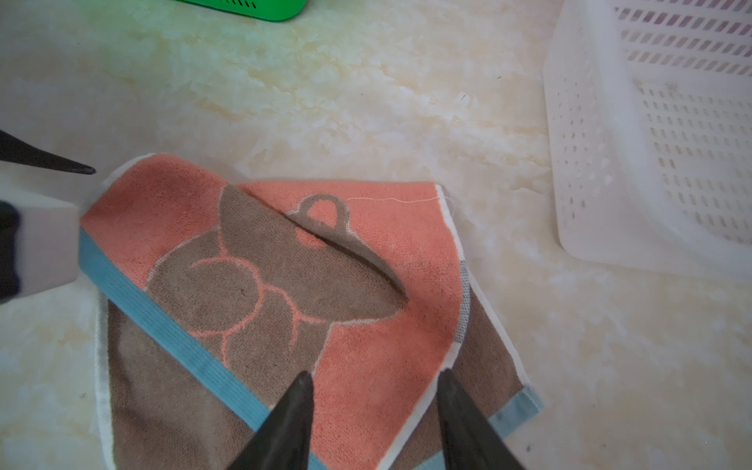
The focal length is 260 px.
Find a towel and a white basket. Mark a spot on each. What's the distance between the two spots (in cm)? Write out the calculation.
Towel: at (259, 281), depth ≈ 17.4 cm
White basket: at (648, 65), depth ≈ 25.6 cm
Difference across the image ≈ 38.9 cm
Depth difference = 25.6 − 17.4 = 8.2 cm
Total distance = √(difference across the image² + depth difference²) = √(38.9² + 8.2²) = 39.8 cm
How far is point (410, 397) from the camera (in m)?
0.152
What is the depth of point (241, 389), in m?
0.158
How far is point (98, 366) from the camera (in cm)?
17.2
